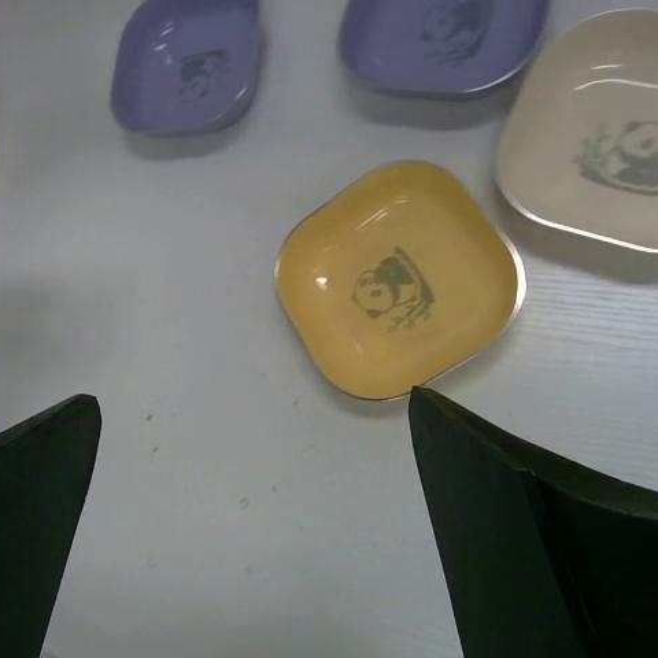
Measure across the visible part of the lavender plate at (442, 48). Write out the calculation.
Actual size ≈ 13.3 cm
Edges: (340, 49), (535, 49)
Size in pixels = 535 − 340 = 195 px
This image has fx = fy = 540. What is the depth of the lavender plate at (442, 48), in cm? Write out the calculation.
Depth = focal length × actual size ÷ size in pixels = 540 × 13.3 ÷ 195 = 36.8 cm
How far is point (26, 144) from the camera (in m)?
0.57
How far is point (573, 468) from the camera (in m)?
0.09
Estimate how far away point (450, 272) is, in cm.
36.5
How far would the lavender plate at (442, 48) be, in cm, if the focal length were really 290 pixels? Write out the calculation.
Depth = focal length × actual size ÷ size in pixels = 290 × 13.3 ÷ 195 = 19.8 cm
